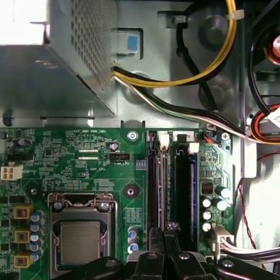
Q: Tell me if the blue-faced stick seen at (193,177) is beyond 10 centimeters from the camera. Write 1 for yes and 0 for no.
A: 1
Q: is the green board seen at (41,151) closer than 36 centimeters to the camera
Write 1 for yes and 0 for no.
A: 1
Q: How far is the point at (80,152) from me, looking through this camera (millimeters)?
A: 198 millimeters from the camera.
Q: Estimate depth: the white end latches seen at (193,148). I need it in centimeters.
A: Approximately 17.7 centimeters.
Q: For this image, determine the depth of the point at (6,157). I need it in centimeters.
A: The camera is 19.7 centimeters from the point at (6,157).
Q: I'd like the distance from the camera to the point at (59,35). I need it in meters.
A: Approximately 0.064 meters.
